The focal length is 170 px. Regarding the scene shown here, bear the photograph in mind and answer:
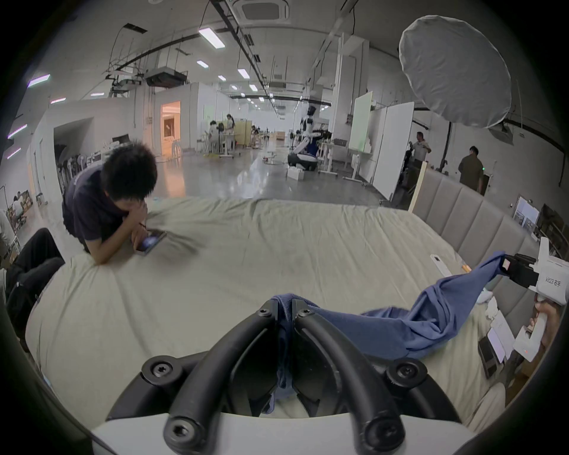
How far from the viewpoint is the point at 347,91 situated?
13.471 feet

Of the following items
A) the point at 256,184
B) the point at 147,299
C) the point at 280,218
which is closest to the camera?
the point at 147,299

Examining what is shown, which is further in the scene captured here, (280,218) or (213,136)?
(213,136)

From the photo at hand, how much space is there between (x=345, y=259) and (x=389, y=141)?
3.024 meters

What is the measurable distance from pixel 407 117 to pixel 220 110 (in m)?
6.590

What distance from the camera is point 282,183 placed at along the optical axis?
9.381 ft

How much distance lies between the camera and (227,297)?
15.03 inches

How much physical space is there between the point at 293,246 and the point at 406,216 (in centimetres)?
86.1

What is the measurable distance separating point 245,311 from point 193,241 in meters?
0.344

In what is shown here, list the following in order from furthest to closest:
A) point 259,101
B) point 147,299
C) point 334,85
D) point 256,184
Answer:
point 259,101 > point 334,85 > point 256,184 > point 147,299

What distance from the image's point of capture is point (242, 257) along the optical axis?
513 mm

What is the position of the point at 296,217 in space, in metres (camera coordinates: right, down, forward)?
(0.055, -0.051, 0.772)

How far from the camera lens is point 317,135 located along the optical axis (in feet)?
11.185

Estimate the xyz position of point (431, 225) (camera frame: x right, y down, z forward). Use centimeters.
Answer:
(91.5, -1.6, 79.3)

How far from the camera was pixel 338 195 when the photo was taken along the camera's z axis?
8.424 ft

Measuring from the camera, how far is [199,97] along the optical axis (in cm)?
452.4

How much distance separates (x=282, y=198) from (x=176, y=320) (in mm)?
2093

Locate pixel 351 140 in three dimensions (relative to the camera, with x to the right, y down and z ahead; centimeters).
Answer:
(169.4, -222.2, 368.2)

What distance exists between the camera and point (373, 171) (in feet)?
10.237

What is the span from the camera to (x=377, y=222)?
0.811 metres

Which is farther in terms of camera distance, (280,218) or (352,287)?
(280,218)

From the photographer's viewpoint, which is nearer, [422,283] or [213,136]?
[422,283]

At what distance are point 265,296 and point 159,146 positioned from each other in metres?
7.649
